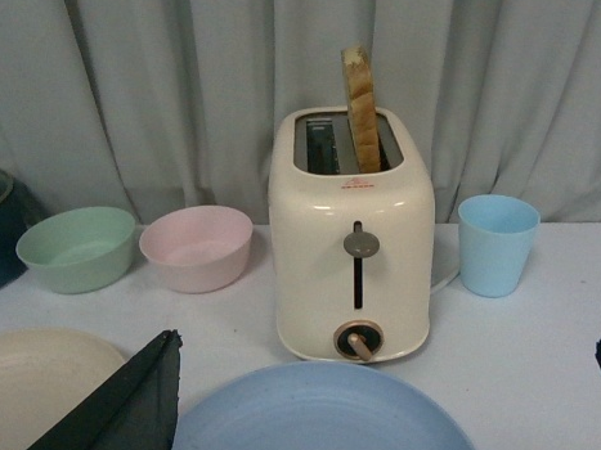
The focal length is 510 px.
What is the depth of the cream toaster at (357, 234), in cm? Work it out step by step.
True size ≈ 12.0 cm
Edges: (272, 234), (433, 234)
Size in the image = 433 − 272 = 161 px
Distance = focal length × true size ÷ size in the image = 510 × 12.0 ÷ 161 = 38.0 cm
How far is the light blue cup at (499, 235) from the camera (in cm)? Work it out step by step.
True size ≈ 10.0 cm
Edges: (499, 196), (499, 296)
Size in the image = 296 − 196 = 100 px
Distance = focal length × true size ÷ size in the image = 510 × 10.0 ÷ 100 = 51.0 cm
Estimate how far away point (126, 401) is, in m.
0.078
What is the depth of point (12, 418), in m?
0.389
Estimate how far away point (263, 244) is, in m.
0.597
